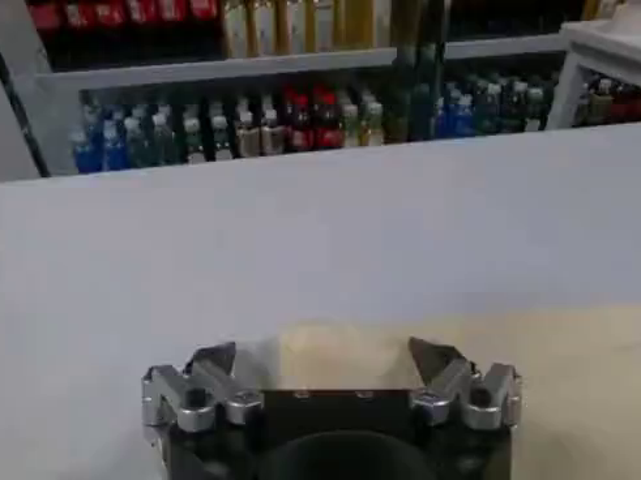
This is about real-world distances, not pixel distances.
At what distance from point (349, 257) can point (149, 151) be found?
0.980 metres

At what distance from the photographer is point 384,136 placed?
1270 mm

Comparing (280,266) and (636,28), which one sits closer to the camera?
(280,266)

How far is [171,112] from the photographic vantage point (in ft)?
3.829

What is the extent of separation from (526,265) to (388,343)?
4.71 inches

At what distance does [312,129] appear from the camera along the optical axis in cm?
119.8

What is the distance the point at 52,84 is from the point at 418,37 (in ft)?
2.890

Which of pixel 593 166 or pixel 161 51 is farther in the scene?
pixel 161 51

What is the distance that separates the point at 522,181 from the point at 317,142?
875 mm

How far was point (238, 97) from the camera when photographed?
127.8cm

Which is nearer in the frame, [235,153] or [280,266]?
[280,266]

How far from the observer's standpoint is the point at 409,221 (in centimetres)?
33.3

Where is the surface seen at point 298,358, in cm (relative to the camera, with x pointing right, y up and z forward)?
(-1.2, -6.2, 22.5)

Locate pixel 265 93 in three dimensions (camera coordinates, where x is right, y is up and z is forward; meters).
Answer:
(-0.163, 0.433, 1.269)

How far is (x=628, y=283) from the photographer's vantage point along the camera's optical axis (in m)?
0.274

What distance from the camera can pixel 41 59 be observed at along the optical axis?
99.2cm

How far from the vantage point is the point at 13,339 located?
0.233 metres

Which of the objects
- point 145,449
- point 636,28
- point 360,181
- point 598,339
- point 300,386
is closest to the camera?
point 145,449

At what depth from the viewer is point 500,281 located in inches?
10.87

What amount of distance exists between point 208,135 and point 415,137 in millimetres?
569

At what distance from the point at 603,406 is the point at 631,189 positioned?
240 mm

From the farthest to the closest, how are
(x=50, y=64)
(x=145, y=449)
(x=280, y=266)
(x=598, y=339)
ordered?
(x=50, y=64), (x=280, y=266), (x=598, y=339), (x=145, y=449)

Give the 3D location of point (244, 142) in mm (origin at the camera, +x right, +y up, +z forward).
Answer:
(-206, 262, 1158)
